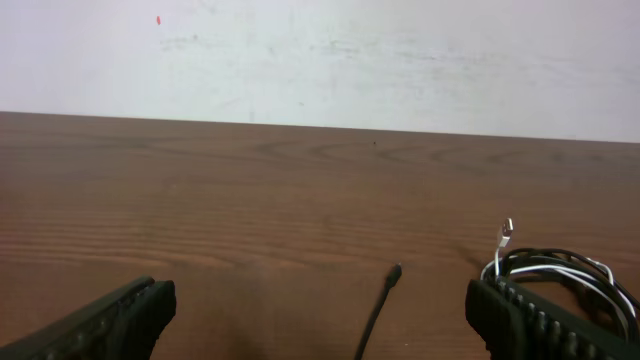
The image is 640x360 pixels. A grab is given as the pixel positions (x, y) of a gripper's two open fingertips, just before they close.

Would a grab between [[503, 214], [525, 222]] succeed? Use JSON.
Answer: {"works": false, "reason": "misses"}

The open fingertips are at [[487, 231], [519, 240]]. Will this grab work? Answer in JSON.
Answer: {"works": true}

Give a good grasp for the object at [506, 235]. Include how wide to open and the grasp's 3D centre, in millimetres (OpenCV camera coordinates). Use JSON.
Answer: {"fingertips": [[488, 230], [518, 241]], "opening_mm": 33, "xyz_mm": [211, 65, 377]}

